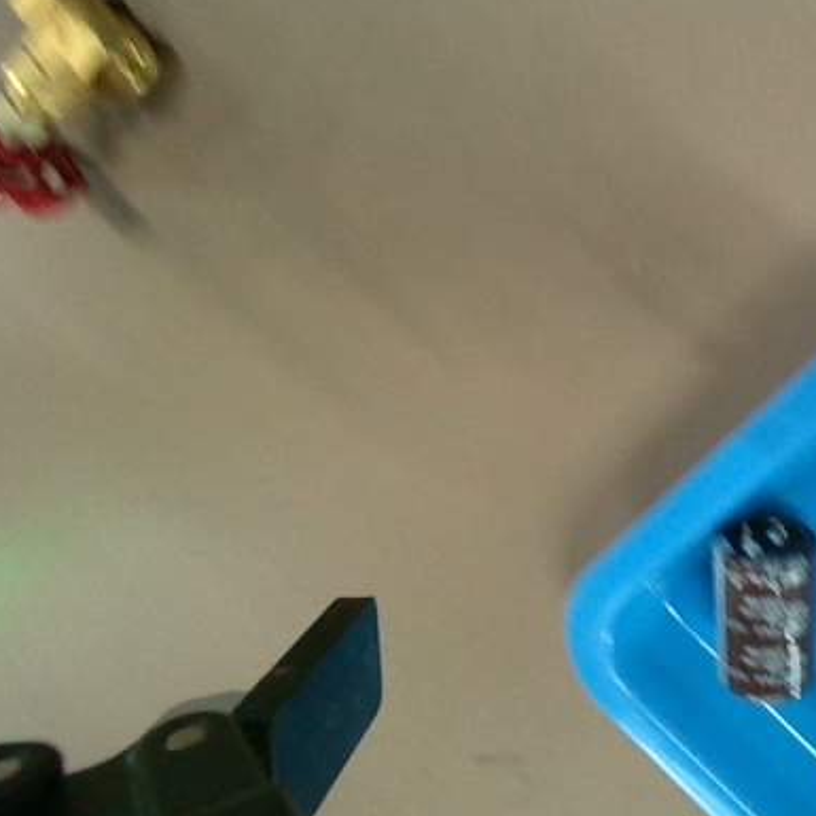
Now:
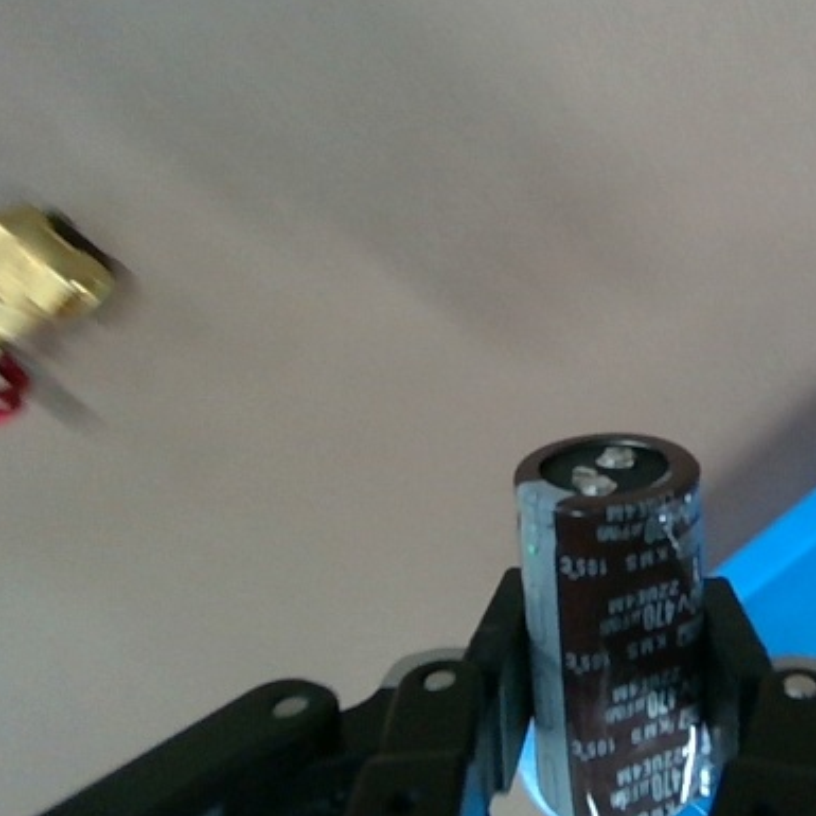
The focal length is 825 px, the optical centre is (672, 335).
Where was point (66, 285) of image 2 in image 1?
[100, 44]
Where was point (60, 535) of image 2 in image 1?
[120, 361]
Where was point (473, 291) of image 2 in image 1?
[519, 37]
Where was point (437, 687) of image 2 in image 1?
on the gripper
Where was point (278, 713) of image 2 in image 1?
on the gripper
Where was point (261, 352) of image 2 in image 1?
[300, 135]
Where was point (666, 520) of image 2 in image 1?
moved
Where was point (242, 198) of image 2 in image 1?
out of view
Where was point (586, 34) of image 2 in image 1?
out of view
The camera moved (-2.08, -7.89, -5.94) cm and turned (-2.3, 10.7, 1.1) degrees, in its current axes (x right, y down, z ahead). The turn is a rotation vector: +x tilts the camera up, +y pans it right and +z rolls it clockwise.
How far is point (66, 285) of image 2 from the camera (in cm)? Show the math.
Same point in image 1: (100, 44)
Lens distortion: small
Corrected for the turn = (100, 44) rotated by (2.3, -10.7, -1.1) degrees = (-186, -34)
Shift in y = -34 - 285 = -319 px
Pixels from centre = -34 - 335 = -369 px
Depth = (focal length · move down - pixels from centre · move ahead) / shift = (825 · (-7.89) - (-369) · (-5.94)) / (-319) = (-6509.25 - 2191.86) / (-319) = -8701.11 / (-319) = 27.3 cm
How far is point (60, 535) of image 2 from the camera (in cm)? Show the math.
Same point in image 1: (120, 361)
Lens distortion: small
Corrected for the turn = (120, 361) rotated by (2.3, -10.7, -1.1) degrees = (-137, 343)
Shift in x = -137 - 60 = -197 px
Pixels from centre = -137 - 672 = -809 px
Depth = (focal length · move right - pixels from centre · move ahead) / shift = (825 · (-2.08) - (-809) · (-5.94)) / (-197) = (-1716 - 4805.46) / (-197) = -6521.46 / (-197) = 33.1 cm
